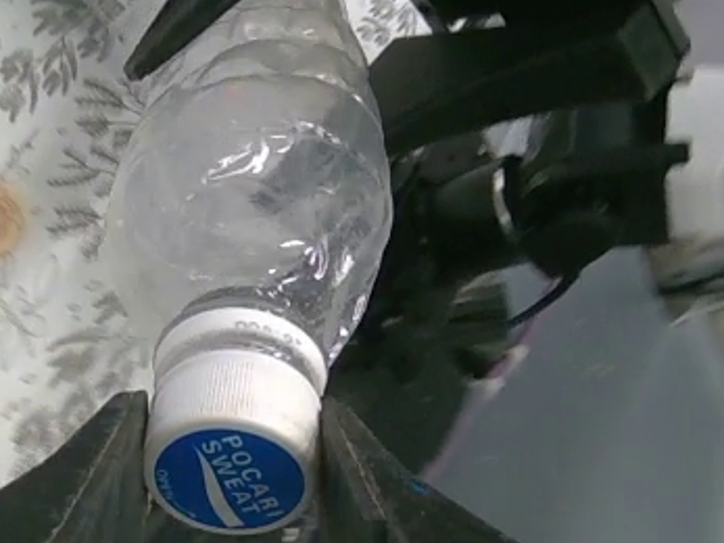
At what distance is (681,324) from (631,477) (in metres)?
0.199

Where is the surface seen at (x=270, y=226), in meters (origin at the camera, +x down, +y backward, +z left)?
(-0.009, -0.157, 0.018)

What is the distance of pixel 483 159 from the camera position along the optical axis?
0.555 meters

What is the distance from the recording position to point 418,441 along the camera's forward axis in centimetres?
46.3

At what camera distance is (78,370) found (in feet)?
0.997

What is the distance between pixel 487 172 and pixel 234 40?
27.6 cm

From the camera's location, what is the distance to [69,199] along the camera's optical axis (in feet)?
1.042

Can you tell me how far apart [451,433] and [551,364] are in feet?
0.461

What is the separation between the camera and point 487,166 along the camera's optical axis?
46.8 centimetres

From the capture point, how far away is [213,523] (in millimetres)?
132

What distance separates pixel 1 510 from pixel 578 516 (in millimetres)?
554

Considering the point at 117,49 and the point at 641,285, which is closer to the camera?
the point at 117,49

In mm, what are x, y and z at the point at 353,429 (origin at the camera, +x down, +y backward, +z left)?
(24, -126, 1)

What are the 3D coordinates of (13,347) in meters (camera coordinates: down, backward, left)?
(0.028, -0.285, 0.127)

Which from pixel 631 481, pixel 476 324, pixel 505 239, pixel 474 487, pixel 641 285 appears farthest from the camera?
pixel 641 285

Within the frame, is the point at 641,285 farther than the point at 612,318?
Yes

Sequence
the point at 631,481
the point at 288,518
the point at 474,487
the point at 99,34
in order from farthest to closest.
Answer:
the point at 631,481, the point at 474,487, the point at 99,34, the point at 288,518

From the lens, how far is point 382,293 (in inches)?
18.09

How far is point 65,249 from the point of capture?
0.311m

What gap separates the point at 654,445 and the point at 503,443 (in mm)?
235

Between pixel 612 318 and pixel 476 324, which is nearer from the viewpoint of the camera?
pixel 476 324

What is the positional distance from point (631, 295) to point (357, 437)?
2.122 feet

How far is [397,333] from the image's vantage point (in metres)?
0.459
